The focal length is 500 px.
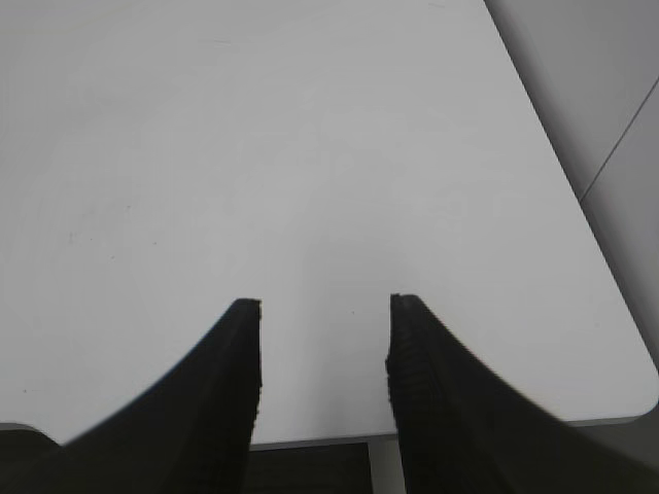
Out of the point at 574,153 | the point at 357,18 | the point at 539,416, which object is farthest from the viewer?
the point at 357,18

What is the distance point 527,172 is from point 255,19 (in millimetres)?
369

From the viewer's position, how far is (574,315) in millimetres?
388

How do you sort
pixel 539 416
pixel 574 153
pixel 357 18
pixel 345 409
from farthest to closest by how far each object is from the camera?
pixel 357 18, pixel 574 153, pixel 345 409, pixel 539 416

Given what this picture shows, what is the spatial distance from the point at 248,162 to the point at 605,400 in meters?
0.35

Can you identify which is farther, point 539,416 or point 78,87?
point 78,87

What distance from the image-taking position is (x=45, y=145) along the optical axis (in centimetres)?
48.2

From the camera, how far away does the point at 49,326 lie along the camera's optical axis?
1.229ft

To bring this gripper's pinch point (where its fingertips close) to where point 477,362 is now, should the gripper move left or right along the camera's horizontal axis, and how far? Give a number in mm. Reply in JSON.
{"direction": "right", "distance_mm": 27}

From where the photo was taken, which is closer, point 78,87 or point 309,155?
point 309,155

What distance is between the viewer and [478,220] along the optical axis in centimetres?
44.1

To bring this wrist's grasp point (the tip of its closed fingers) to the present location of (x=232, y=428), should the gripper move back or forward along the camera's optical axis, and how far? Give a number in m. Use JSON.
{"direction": "back", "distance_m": 0.031}

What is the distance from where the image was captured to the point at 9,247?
0.41 m

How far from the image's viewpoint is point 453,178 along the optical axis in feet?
1.54

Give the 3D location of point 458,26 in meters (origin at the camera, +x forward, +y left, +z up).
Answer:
(0.617, -0.154, 0.245)

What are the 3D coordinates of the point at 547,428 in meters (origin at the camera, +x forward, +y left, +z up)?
(0.069, -0.029, -0.027)

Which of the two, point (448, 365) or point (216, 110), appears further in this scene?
point (216, 110)

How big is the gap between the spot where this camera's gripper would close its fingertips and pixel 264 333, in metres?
0.26

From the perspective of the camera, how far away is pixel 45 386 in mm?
349

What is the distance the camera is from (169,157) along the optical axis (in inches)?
18.76

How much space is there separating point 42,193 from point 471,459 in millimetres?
474

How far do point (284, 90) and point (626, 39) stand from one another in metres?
0.32

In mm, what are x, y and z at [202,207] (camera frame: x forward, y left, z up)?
(443, 114, 18)

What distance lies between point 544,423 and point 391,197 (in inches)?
15.31

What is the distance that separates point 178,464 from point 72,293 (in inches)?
14.86

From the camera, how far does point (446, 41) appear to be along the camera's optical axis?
597mm

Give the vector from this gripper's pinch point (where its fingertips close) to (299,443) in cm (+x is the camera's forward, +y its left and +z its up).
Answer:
(21.4, 2.1, -11.6)
